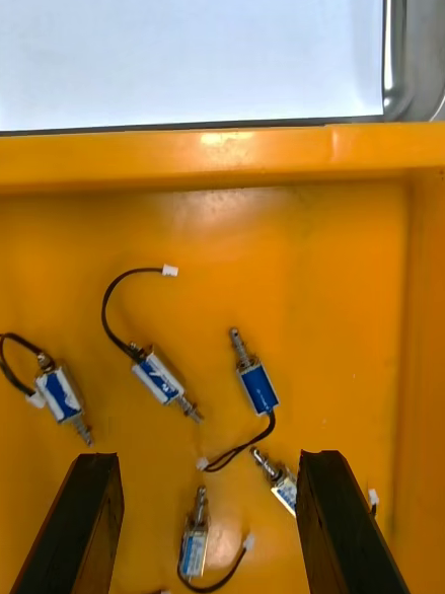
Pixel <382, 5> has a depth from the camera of 20 centimetres.
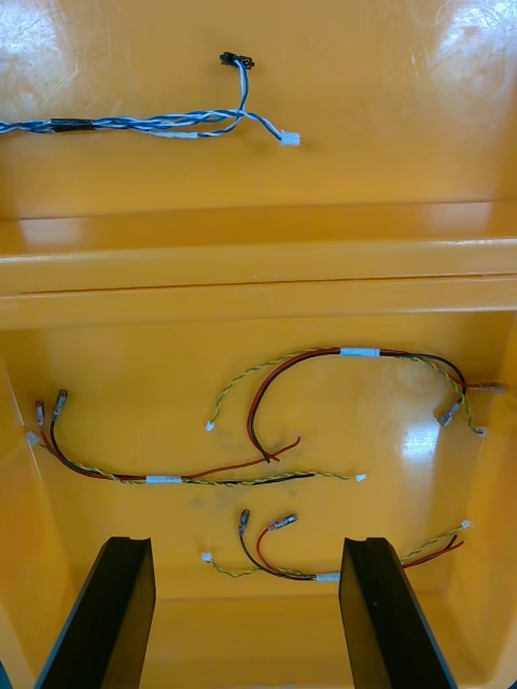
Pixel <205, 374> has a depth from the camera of 25 centimetres.
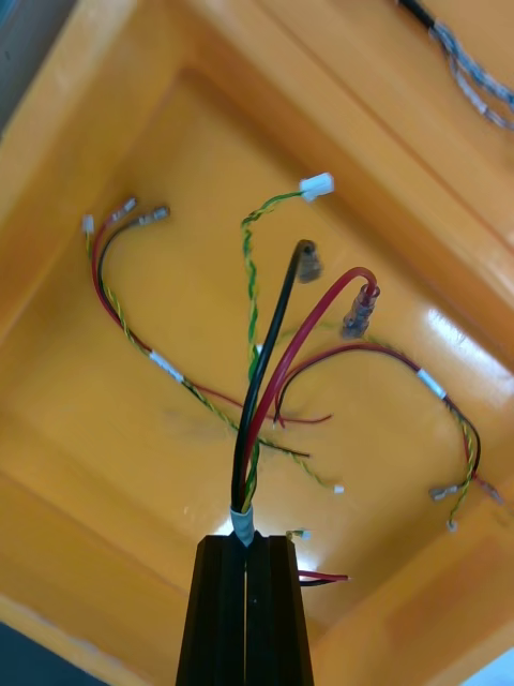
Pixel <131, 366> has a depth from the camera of 25 centimetres.
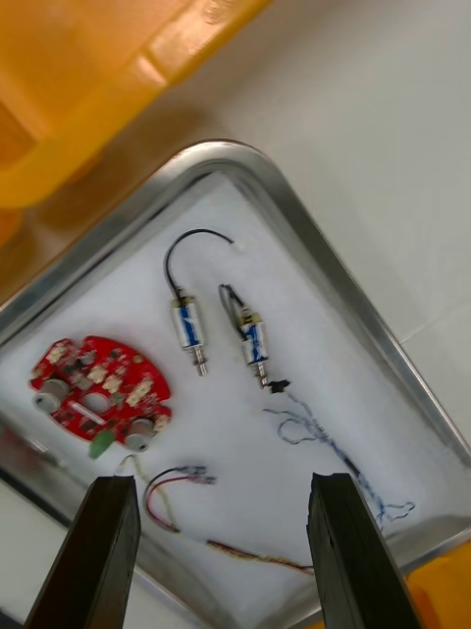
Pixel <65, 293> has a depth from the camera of 23 centimetres.
